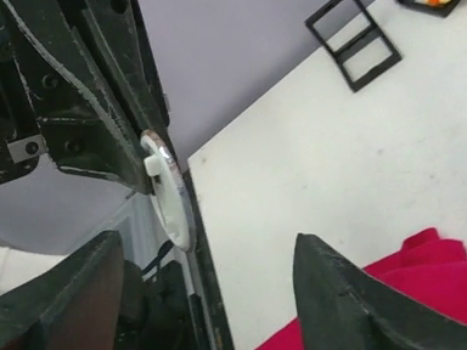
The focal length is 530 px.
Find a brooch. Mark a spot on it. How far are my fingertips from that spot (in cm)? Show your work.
Where the fingertips would meet: pixel (206, 241), depth ≈ 14.9 cm
Brooch: pixel (166, 190), depth ≈ 17.7 cm
Forward = object depth - fingertip depth = 17.7 - 14.9 = 2.8 cm
Right of the fingertips ≈ -1.4 cm
Down from the fingertips ≈ -1.4 cm
Distance = √(forward² + right² + down²) = √(2.8² + (-1.4)² + (-1.4)²) = 3.4 cm
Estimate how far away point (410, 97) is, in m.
0.580
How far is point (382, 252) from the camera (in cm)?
50.9
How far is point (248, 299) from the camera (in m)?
0.593
